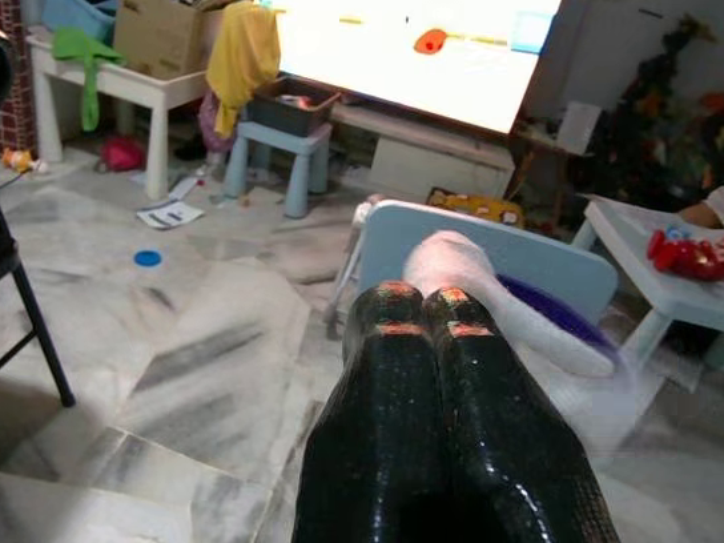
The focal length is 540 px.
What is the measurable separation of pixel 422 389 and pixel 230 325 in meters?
1.34

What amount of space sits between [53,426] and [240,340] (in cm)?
42.5

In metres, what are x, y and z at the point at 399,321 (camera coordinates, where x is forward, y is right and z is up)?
(0.080, 0.006, -0.007)

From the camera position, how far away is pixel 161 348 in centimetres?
124.5

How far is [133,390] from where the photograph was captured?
1129 millimetres

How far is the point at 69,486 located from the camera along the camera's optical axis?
93.8 cm

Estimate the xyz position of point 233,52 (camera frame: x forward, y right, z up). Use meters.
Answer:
(1.648, -0.388, 0.665)

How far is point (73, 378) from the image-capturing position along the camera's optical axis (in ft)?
3.68

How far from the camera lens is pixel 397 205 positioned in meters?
0.71

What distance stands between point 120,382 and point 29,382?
0.527 ft

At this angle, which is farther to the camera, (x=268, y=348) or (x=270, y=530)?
(x=268, y=348)

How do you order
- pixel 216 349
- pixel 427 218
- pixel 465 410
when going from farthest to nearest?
pixel 216 349 > pixel 427 218 > pixel 465 410

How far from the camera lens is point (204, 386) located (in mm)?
1178

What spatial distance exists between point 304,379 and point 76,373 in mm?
471

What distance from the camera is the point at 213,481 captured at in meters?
1.00

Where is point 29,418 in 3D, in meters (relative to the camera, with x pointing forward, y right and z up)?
(1.024, -0.609, -0.270)

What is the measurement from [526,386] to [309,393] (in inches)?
47.15

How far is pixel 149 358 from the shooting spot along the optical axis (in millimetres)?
1212

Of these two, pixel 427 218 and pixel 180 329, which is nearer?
pixel 427 218

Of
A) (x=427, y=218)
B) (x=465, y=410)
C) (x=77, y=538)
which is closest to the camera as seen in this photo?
(x=465, y=410)

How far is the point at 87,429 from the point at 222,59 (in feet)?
3.69

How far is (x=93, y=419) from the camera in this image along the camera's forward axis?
1052 mm

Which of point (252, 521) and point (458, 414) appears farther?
point (252, 521)
